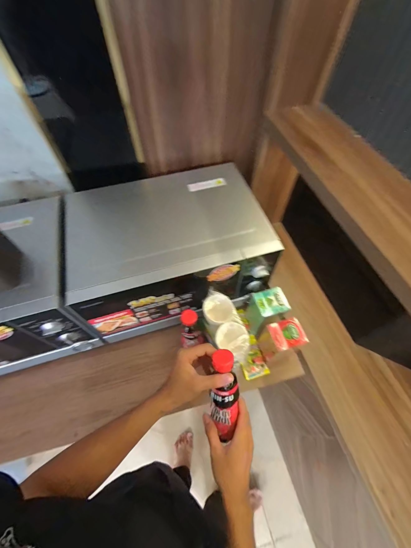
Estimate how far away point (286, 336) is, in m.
0.614
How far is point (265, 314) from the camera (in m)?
0.654
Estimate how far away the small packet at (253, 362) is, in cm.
68.2
